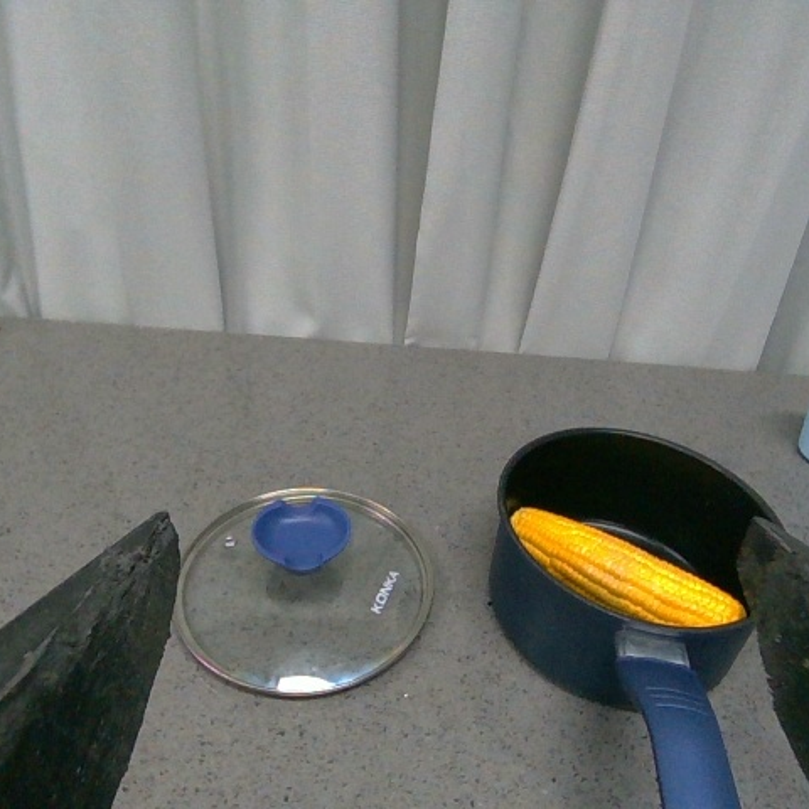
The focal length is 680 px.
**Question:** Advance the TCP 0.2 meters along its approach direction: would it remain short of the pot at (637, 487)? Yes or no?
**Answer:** yes

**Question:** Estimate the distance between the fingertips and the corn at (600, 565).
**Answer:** approximately 0.309 meters

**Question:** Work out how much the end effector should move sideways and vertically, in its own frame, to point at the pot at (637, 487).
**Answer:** right: 0.164 meters; down: 0.214 meters

